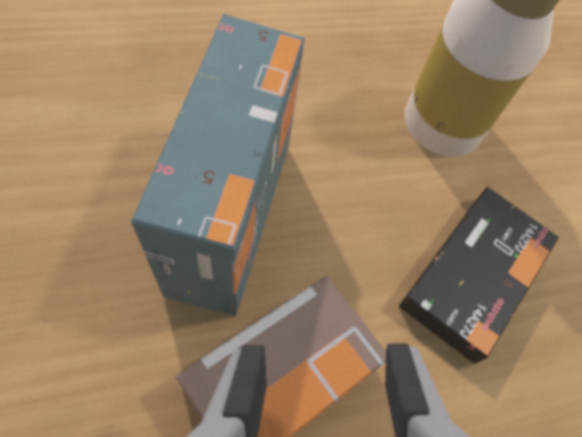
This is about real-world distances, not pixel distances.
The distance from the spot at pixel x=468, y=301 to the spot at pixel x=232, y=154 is 11.7 cm.
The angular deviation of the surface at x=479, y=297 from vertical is 90°.
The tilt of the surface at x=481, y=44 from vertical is 25°.
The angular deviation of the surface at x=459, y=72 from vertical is 0°.
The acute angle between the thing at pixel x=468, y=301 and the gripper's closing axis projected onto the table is 52°.
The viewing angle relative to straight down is 29°.
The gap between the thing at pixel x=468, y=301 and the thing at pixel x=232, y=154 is 6.7 cm.
